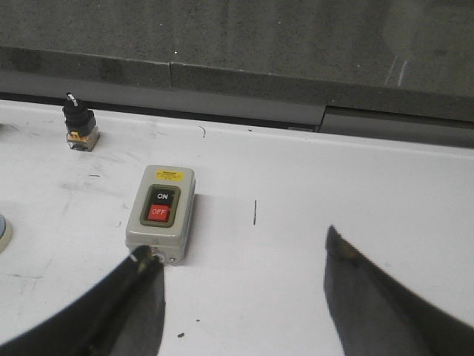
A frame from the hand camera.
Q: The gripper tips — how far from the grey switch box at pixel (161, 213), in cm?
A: approx. 25.7cm
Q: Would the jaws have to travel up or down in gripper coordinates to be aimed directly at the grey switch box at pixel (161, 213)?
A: down
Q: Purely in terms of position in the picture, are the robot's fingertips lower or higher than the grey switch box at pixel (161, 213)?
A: lower
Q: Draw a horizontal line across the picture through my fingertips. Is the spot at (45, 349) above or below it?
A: below
